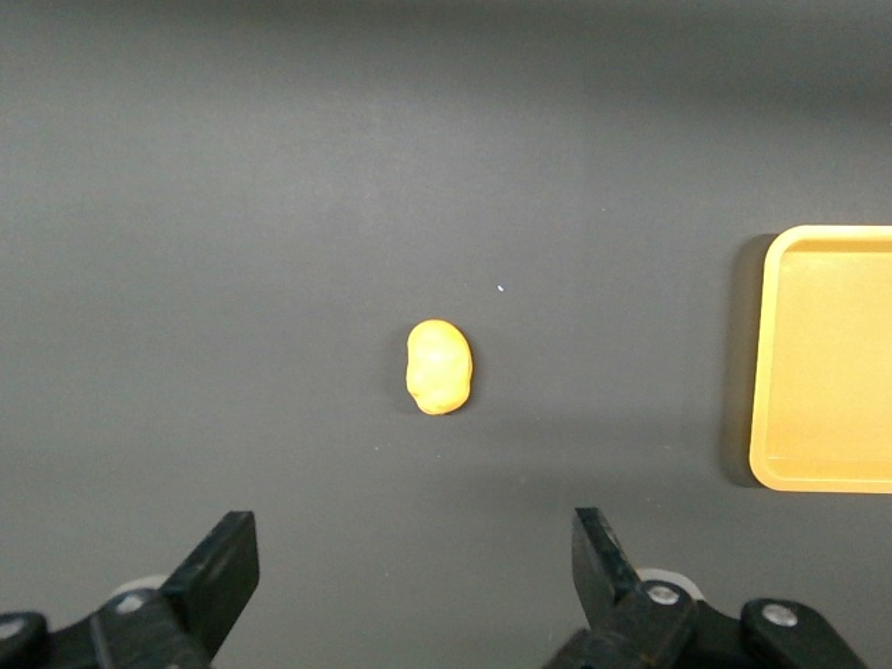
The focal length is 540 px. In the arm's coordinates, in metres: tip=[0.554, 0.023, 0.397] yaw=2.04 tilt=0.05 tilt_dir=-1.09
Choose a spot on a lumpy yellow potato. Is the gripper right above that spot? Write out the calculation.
Lumpy yellow potato: at (438, 368)
Spot straight below the gripper: (457, 372)
Gap right in the image ≈ -0.018 m
Gap up in the image ≈ 0.005 m
Image right, in the arm's axes = (cos(yaw), sin(yaw)) = (cos(2.04), sin(2.04)) = (-0.452, 0.892)
Image up, in the arm's axes = (-sin(yaw), cos(yaw)) = (-0.892, -0.452)
Move = gap right * image right + gap up * image up = -0.018 * (-0.452, 0.892) + 0.005 * (-0.892, -0.452) = (0.004, -0.018) m
Target = tip + move = (0.554, 0.023) + (0.004, -0.018) = (0.558, 0.005) m
Distance to move = sqrt(0.004^2 + (-0.018)^2) = 0.018 m
Lined up (within 0.02 m)? 0.018 < 0.02, so yes
